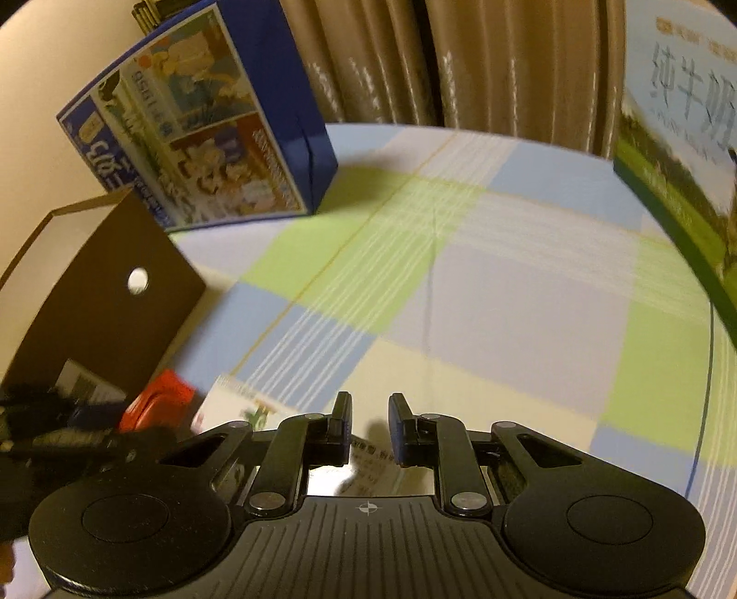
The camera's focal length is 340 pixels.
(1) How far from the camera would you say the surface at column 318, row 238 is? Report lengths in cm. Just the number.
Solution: 25.7
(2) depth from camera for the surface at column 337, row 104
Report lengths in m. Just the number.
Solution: 1.042
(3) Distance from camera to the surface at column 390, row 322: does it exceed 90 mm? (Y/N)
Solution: Y
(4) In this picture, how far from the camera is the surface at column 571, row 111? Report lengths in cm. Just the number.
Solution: 74.2
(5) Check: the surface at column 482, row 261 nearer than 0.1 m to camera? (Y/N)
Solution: N
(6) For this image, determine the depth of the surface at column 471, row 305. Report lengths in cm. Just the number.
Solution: 18.8
